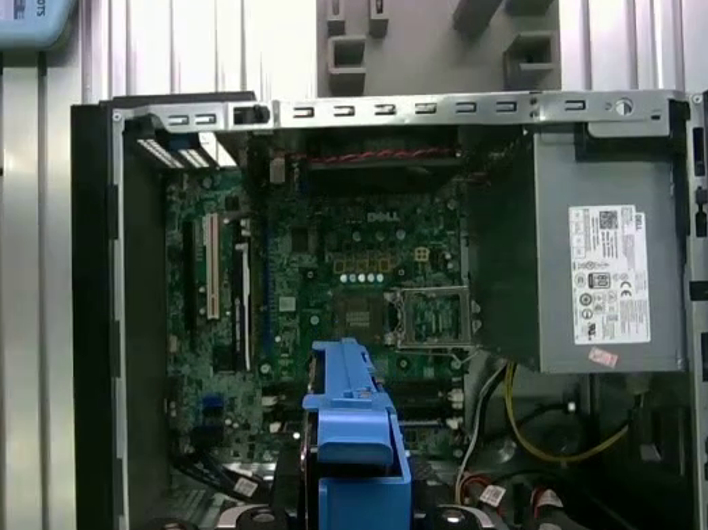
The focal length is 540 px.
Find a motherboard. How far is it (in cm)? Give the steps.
Location: (282, 265)
Endpoints: (169, 309), (471, 306)
Size in the image = √((471 − 169)² + (309 − 306)²) = 302 px
Physical size ≈ 24.6 cm
Depth = focal length × physical size ÷ size in the image = 540 × 24.6 ÷ 302 = 44.0 cm
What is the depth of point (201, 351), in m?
0.45
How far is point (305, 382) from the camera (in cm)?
44.3
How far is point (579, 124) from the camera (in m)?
0.29
